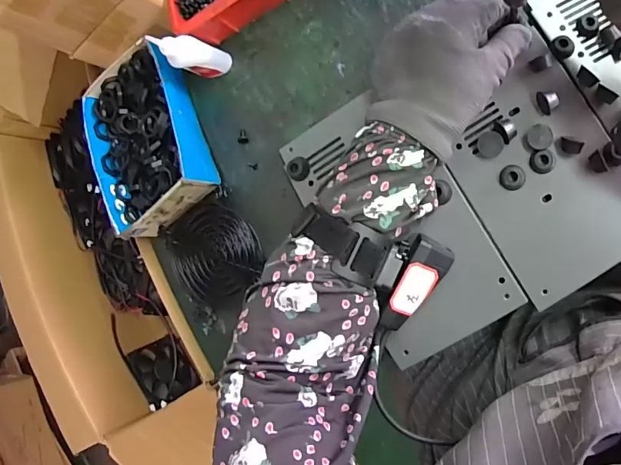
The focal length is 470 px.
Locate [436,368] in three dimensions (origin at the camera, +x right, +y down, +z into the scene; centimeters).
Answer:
(12.7, 14.9, 48.6)

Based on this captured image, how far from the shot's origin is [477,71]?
0.28m

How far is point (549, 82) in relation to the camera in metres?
0.30

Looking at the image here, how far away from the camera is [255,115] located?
41.5 centimetres

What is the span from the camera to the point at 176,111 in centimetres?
39.9

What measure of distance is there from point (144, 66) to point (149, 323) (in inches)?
18.93

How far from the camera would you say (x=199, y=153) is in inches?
16.27

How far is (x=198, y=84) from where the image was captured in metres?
0.44

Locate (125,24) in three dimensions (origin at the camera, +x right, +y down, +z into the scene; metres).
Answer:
(-0.191, -0.179, 0.398)

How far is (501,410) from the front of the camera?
0.922 ft

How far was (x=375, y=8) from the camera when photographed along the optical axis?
36.4cm

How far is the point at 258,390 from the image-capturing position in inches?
11.10

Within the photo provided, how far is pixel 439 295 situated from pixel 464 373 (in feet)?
0.55

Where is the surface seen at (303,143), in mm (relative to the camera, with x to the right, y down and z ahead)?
(-7, -72, 387)
